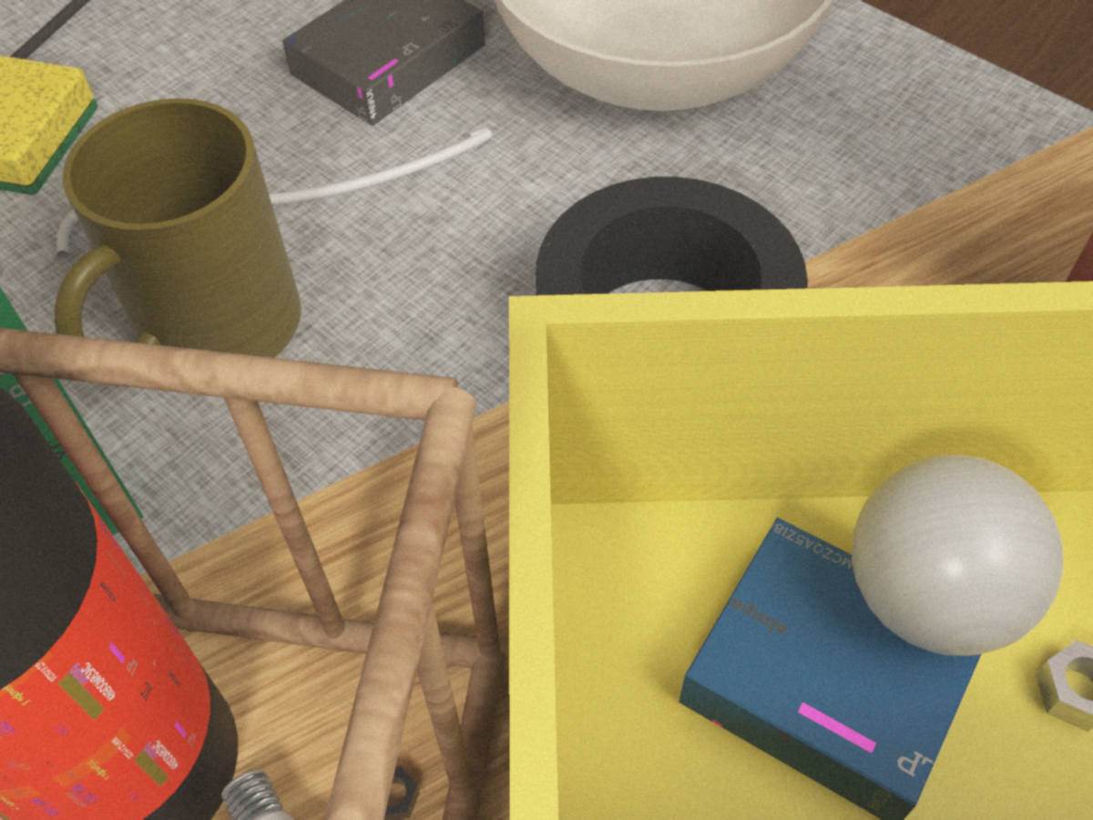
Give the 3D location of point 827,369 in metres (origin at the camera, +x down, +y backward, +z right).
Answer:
(-0.014, -0.391, 0.097)

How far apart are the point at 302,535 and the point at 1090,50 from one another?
207.0 cm

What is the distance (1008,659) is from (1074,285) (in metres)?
0.143

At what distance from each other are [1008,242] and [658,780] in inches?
12.46

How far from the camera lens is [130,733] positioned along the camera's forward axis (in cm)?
32.3

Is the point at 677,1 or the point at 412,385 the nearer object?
the point at 412,385

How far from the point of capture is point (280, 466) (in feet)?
1.077

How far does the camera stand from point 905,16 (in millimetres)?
2074

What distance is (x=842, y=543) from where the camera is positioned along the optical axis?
451 millimetres

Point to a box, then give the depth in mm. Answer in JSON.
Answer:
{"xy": [825, 677], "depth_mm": 390}

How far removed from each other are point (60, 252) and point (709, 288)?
315 millimetres

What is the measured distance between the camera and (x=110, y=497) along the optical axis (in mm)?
354

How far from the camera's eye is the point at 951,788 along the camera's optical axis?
0.395m

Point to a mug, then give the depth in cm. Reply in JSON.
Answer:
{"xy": [192, 258], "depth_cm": 44.4}

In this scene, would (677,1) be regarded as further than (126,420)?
Yes

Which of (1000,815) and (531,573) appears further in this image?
(1000,815)

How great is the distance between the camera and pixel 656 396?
40.2cm

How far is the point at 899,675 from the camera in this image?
390mm

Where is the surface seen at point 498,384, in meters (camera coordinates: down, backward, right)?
(-0.012, -0.503, -0.021)
